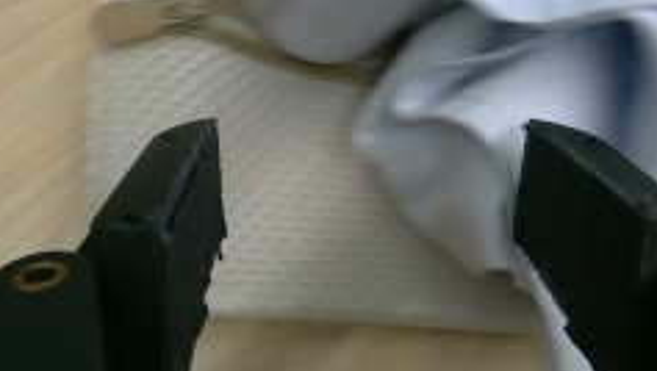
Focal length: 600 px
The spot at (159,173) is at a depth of 8.3 cm.
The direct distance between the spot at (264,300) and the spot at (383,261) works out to 3.1 cm.
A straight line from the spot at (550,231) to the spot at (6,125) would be 14.5 cm long.
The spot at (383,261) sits 15.6 cm from the camera.
